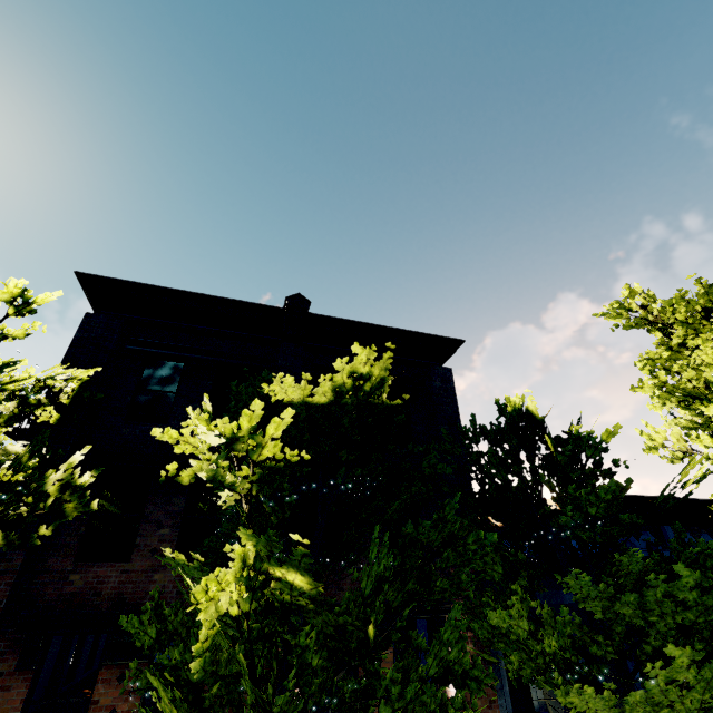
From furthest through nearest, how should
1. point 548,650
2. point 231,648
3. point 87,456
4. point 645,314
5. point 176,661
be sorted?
point 645,314, point 87,456, point 548,650, point 176,661, point 231,648

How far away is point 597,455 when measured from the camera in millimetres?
6273

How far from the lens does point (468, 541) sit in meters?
4.56

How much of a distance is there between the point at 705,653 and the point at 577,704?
6.92ft

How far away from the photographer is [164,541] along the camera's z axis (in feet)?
25.3

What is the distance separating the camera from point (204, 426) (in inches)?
159

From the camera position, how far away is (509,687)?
8.55 metres

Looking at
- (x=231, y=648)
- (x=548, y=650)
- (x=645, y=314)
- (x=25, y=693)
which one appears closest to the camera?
(x=231, y=648)

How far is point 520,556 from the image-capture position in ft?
22.8

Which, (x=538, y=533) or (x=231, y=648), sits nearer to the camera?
(x=231, y=648)

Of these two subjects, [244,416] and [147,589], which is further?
[147,589]

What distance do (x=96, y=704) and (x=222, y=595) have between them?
5.72 metres

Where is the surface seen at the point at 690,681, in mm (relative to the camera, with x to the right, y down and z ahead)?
(4504, 4384, 4812)

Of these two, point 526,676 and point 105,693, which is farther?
point 105,693

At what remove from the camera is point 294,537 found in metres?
3.49

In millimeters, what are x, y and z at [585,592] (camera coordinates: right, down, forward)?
(3590, 3695, 5590)

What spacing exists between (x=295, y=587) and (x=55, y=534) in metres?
6.59

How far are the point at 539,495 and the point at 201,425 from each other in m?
7.44

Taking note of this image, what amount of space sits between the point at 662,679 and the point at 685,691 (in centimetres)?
36

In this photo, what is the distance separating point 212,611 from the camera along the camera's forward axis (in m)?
3.37

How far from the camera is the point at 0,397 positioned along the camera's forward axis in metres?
6.11

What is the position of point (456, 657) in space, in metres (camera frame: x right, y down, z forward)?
(1.13, 3.40, 4.03)

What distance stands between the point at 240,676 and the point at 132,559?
17.6 ft
